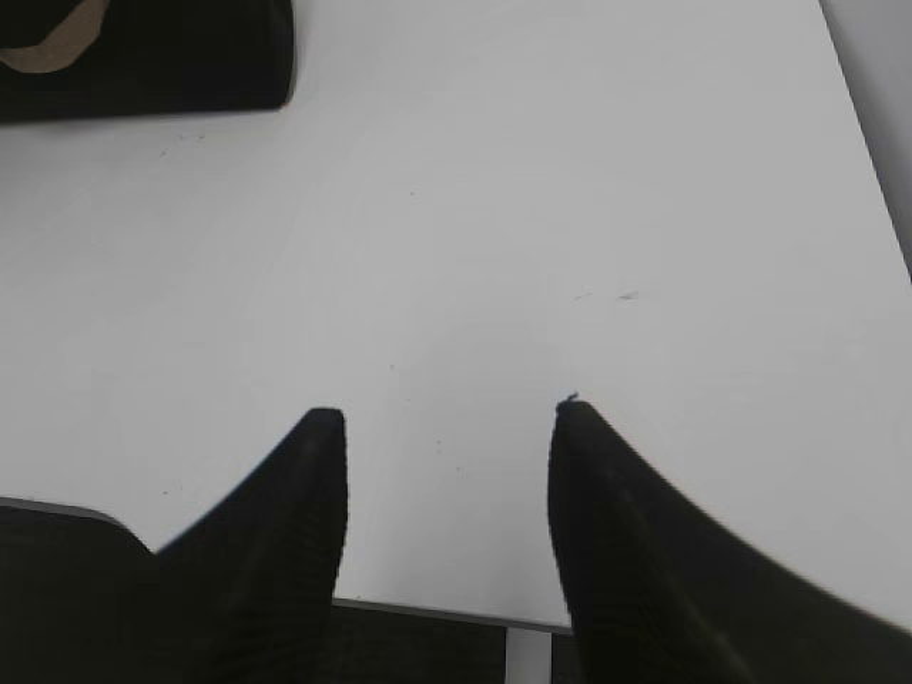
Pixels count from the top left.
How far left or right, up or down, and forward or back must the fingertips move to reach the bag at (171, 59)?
161 mm to the left, 39 mm up and 352 mm forward

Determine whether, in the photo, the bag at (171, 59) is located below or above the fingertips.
above

